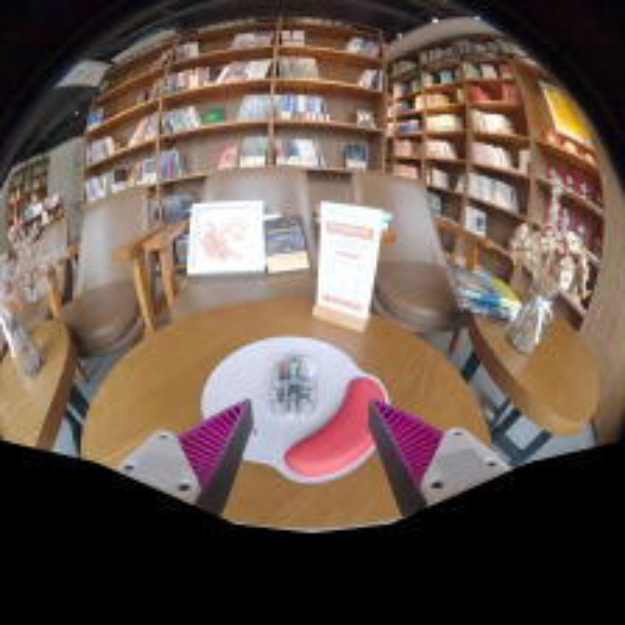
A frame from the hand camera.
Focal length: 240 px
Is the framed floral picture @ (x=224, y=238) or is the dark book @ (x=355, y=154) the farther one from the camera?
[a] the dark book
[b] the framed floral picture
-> [a]
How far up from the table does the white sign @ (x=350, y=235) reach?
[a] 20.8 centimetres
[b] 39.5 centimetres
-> [a]
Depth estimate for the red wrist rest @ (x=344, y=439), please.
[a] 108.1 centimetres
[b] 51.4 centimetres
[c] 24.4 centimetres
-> [c]
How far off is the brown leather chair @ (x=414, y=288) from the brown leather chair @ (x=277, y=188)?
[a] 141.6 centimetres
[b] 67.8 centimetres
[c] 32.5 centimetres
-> [b]
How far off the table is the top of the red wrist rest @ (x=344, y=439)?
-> 2.0 centimetres
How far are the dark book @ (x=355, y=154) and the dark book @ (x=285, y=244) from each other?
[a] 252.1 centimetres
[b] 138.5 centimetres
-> [b]
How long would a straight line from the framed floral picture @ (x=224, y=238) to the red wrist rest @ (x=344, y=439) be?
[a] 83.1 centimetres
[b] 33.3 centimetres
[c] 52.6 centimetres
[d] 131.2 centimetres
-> [a]
